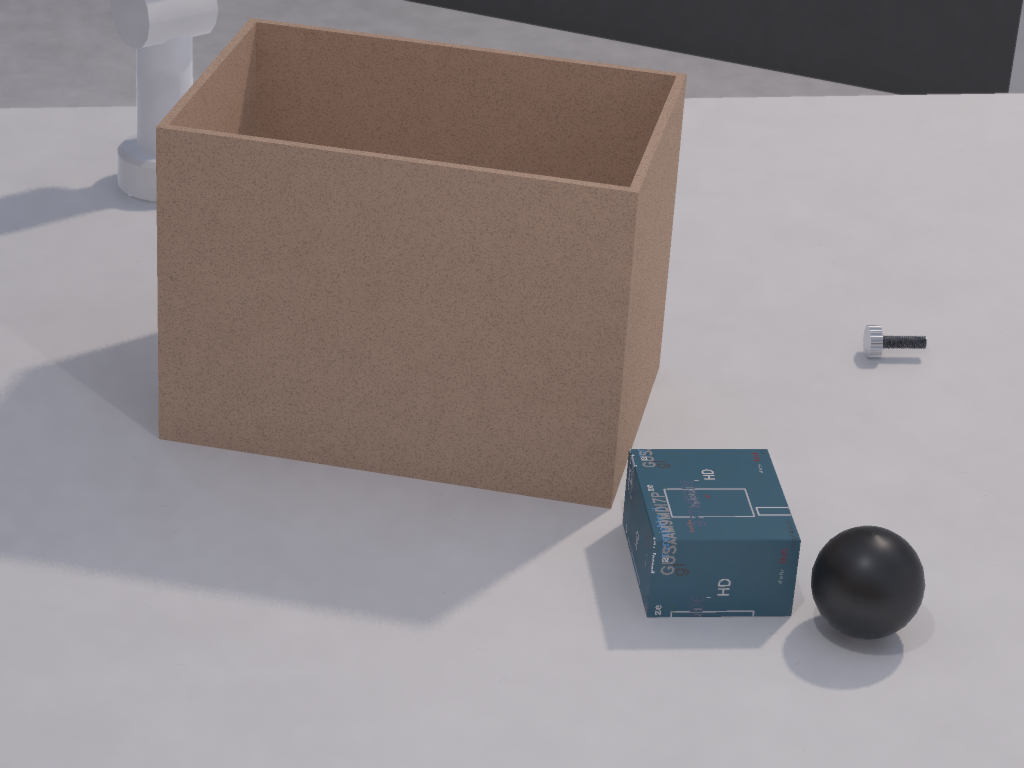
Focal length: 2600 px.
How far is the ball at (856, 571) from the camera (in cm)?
150.5
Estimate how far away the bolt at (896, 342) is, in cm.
189.8
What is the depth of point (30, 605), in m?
1.521
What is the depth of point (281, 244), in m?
1.614
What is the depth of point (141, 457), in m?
1.677
